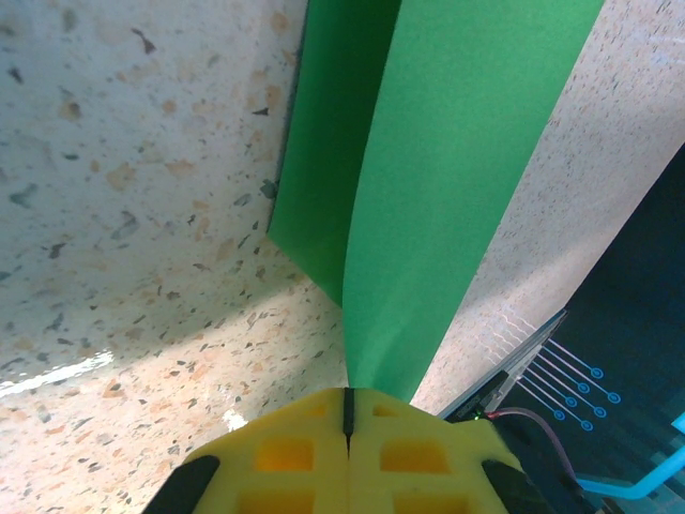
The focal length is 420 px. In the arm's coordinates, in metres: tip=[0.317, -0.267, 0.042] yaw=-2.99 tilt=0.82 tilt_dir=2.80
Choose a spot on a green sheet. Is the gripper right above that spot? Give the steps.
Green sheet: pixel (476, 72)
Spot straight below the gripper: (266, 324)
Error right in the picture ≈ 0.057 m
Error up in the picture ≈ 0.052 m
Picture right, in the arm's axes = (cos(yaw), sin(yaw)) = (cos(-2.99), sin(-2.99)) = (-0.989, -0.151)
Picture up, in the arm's axes = (-sin(yaw), cos(yaw)) = (0.151, -0.989)
Move = error right * picture right + error up * picture up = 0.057 * (-0.989, -0.151) + 0.052 * (0.151, -0.989) = (-0.049, -0.060) m
New position = tip + move = (0.317, -0.267) + (-0.049, -0.060) = (0.268, -0.327) m
Distance to move = sqrt((-0.049)^2 + (-0.060)^2) = 0.077 m
Lined up (within 0.02 m)? 0.077 >= 0.02, so no
